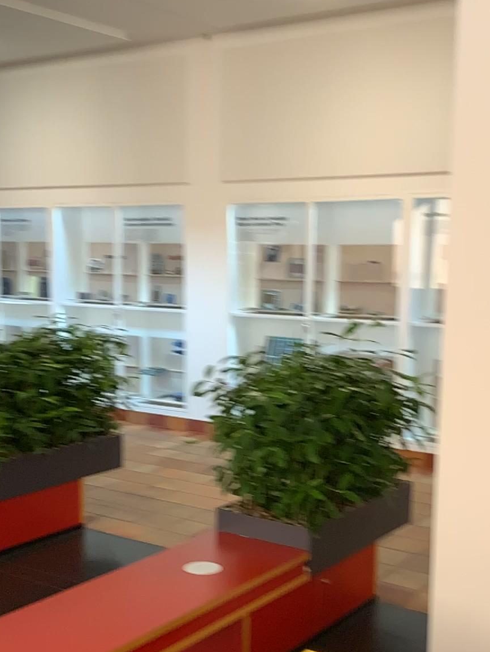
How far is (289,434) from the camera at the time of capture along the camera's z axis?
12.3 ft

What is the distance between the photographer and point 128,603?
10.4 ft

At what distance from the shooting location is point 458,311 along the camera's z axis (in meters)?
3.37

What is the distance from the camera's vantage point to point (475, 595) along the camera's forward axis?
3.41 metres

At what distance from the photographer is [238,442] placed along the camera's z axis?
3.91 metres

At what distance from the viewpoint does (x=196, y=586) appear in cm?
332

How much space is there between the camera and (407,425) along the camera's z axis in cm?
434

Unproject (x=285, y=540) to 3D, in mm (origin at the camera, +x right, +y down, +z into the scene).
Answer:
(174, 929, 3853)

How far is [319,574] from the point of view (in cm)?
383

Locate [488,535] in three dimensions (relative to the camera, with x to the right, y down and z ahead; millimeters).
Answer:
(928, 800, 3362)

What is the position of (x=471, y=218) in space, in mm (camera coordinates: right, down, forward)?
(832, -394, 3321)

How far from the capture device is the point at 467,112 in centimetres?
332
